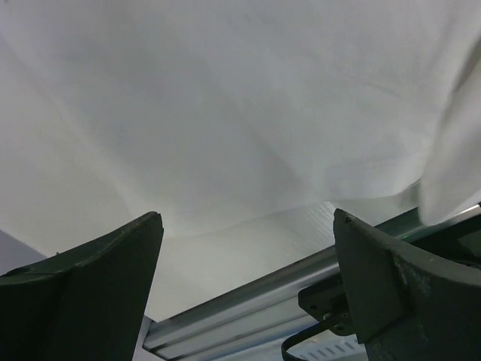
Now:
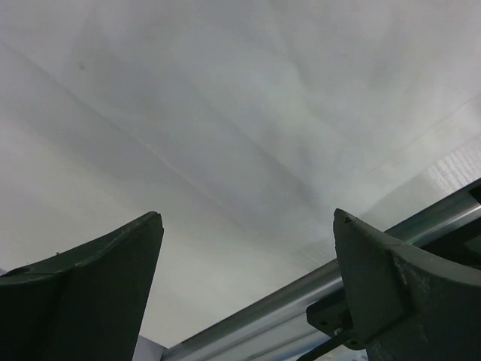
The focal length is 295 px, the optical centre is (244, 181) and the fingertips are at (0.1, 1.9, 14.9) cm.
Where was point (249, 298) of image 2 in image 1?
[244, 278]
